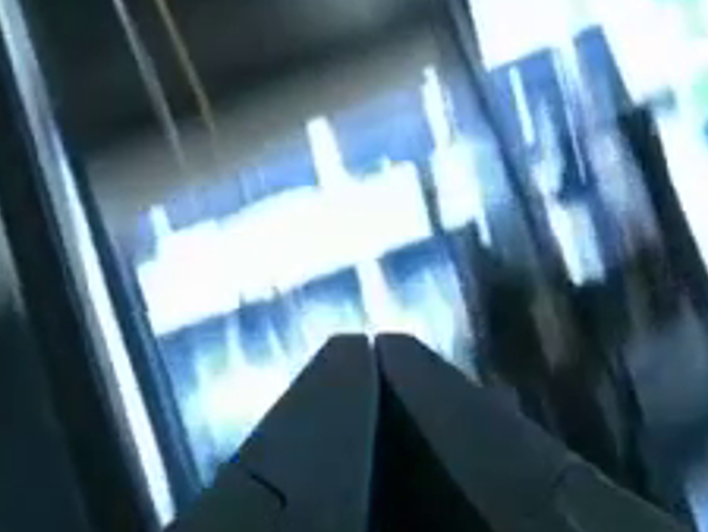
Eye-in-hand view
### Who's closer to the camera, point 536,470 or point 165,45?
point 536,470

### Estimate the distance between the camera and point 184,143. I need it in cm. Roughly is fine.
295 centimeters

### How far do you reckon point 108,64 is from point 184,143? I need it in cm. Roughly is fine.
34 centimeters

### Estimate the camera's range to point 228,105. I need it in cm. Roughly is fine.
295 centimeters

### What is the distance between the camera and point 108,64? I need it in cm. Roughly is fine.
298 centimeters

### camera to point 643,354 distance pls
I need it in cm. Roughly is fine.
281 centimeters

### Estimate the distance between the camera and point 407,51. I need it in cm. Roughly is fine.
290 centimeters

